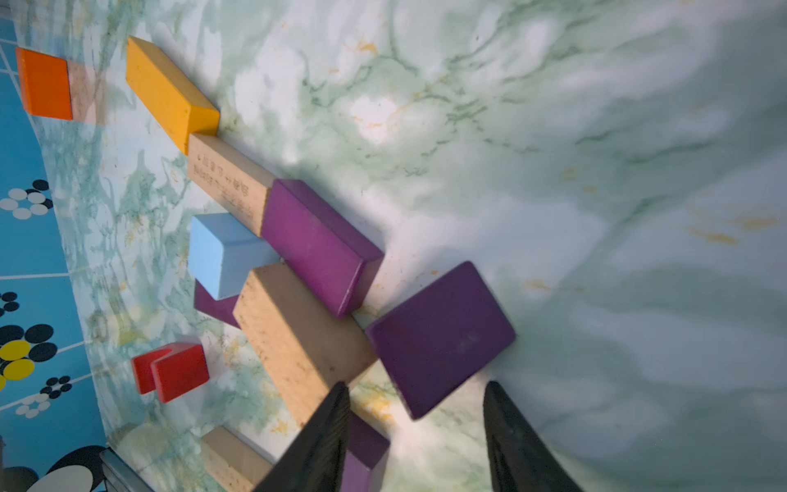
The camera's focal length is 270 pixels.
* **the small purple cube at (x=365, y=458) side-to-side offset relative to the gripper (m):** left 0.020
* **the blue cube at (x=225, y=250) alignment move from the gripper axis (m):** left 0.084, then up 0.029
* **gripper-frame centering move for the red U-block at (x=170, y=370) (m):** left 0.172, then down 0.077
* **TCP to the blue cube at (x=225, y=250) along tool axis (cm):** 4.5
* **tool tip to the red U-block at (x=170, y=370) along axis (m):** 0.073
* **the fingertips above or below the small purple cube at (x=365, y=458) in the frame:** above
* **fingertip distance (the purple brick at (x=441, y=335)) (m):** 0.026
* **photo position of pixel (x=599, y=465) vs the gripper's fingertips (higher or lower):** lower
